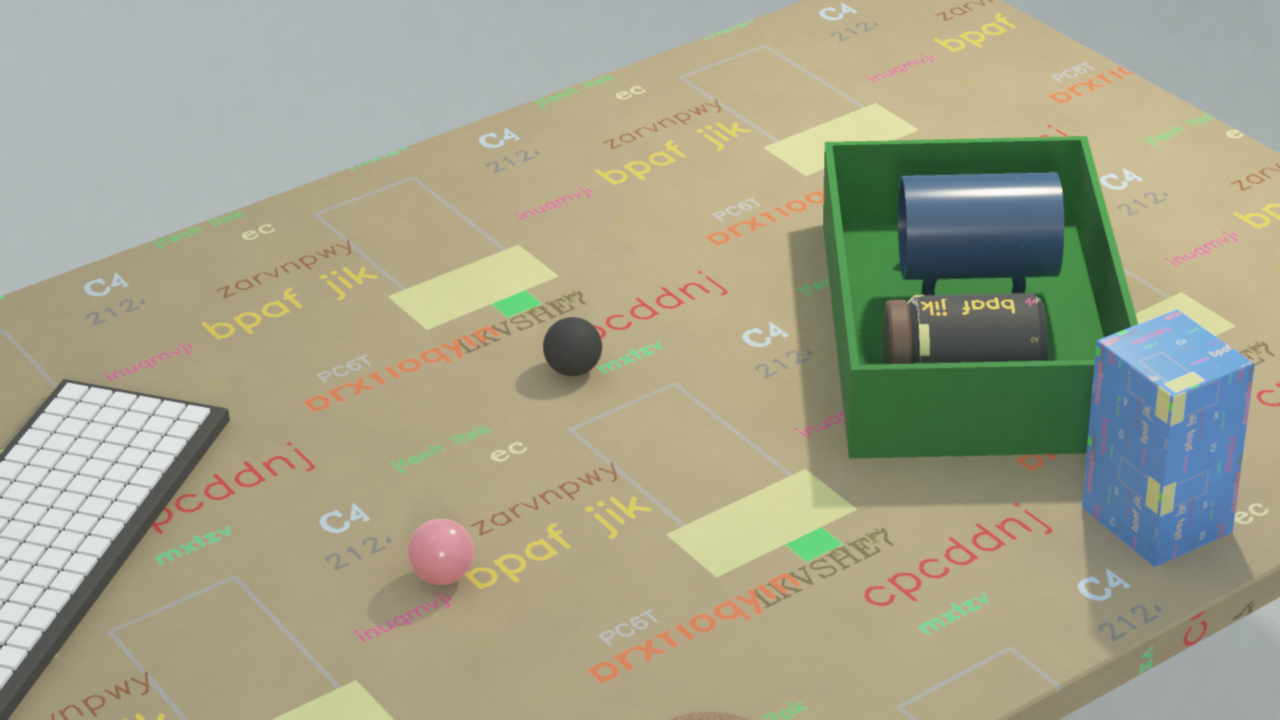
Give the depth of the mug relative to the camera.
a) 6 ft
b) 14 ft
a

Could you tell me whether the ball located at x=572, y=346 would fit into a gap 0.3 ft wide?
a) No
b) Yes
b

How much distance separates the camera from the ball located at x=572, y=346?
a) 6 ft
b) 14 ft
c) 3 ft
a

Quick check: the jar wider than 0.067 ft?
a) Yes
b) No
a

